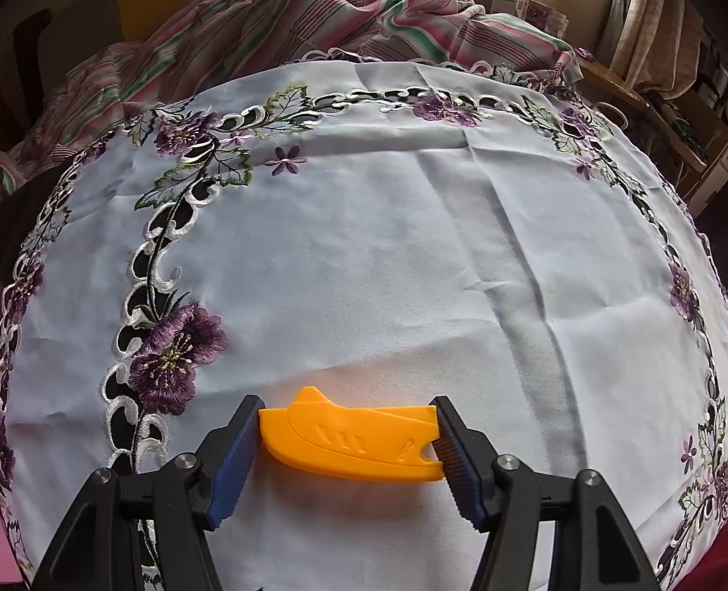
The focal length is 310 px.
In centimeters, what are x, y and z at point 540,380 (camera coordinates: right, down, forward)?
(9.0, 4.1, 13.3)

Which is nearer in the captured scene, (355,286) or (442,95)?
(355,286)

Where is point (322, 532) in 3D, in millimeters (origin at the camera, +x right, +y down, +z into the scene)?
(-16, 97, 98)

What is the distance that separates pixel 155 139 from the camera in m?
0.215

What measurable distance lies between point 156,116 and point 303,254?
9.81 inches

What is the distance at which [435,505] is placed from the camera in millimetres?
106

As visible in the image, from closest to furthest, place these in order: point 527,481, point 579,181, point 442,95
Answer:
1. point 527,481
2. point 579,181
3. point 442,95

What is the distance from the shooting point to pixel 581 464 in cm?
11.0

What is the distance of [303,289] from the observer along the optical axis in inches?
5.98

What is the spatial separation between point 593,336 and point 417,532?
5.67 inches

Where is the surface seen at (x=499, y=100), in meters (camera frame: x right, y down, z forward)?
(0.147, -0.211, 0.259)

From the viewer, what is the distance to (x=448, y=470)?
88 mm

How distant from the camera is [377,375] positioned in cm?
13.3

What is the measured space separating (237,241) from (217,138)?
0.120 m

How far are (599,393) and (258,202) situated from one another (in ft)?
0.761

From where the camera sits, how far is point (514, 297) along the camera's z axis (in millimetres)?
154

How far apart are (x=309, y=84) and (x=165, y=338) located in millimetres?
261

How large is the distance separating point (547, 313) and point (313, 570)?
17.2cm

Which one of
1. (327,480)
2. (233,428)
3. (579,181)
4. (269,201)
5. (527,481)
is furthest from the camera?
(579,181)

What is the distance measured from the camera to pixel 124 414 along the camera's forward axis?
0.113 m

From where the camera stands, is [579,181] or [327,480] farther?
[579,181]

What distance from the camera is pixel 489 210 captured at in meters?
0.182

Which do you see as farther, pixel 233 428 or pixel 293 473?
pixel 293 473
